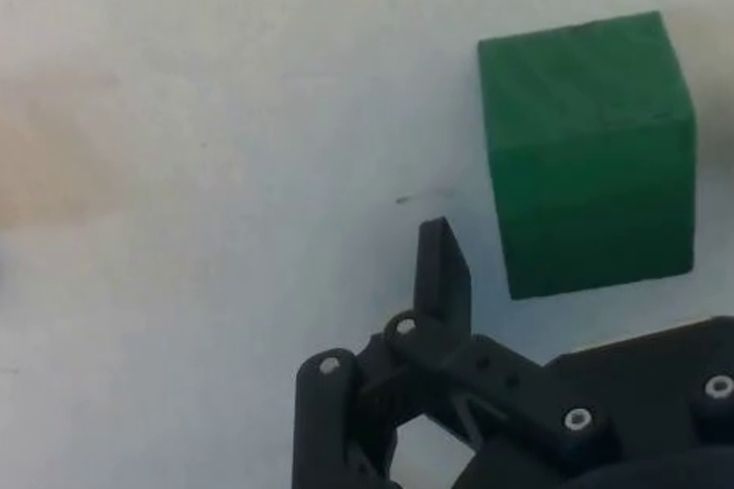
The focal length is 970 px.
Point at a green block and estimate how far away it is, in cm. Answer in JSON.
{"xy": [588, 151], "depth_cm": 22.3}
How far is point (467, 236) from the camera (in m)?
0.301
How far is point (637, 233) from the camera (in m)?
0.240
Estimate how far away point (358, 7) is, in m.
0.248
